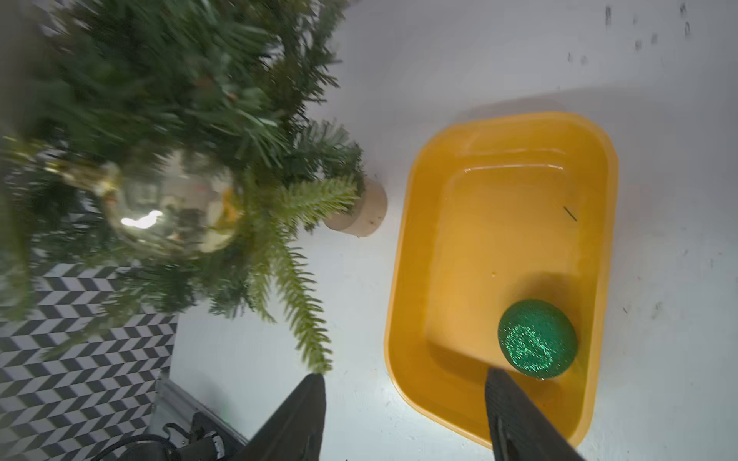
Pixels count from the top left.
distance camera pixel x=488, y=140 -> It's about 25.2 centimetres away.
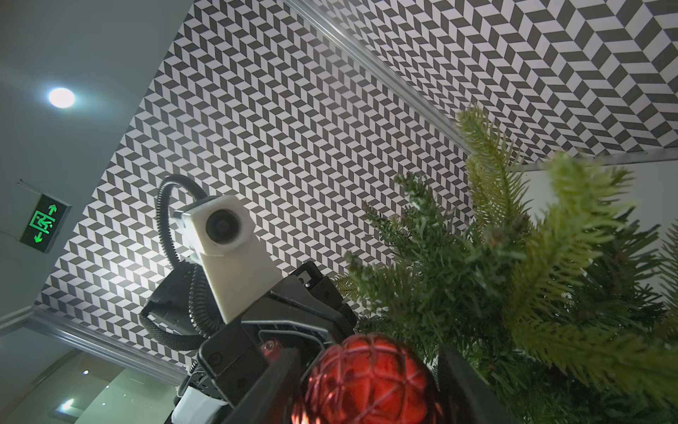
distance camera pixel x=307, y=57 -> It's about 63.6 centimetres away.
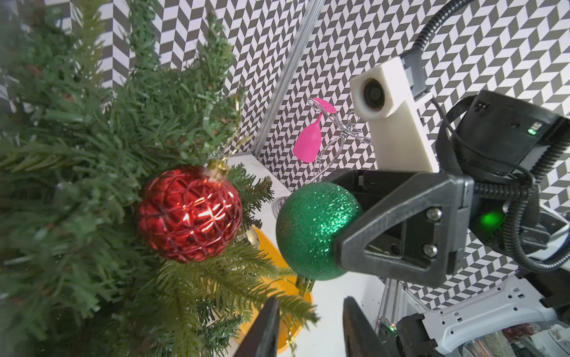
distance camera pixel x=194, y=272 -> It's about 13.2 centimetres away.
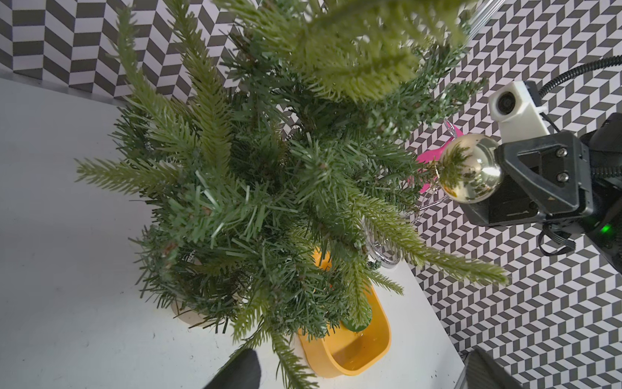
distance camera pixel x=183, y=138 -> It's about 18.4 centimetres away.
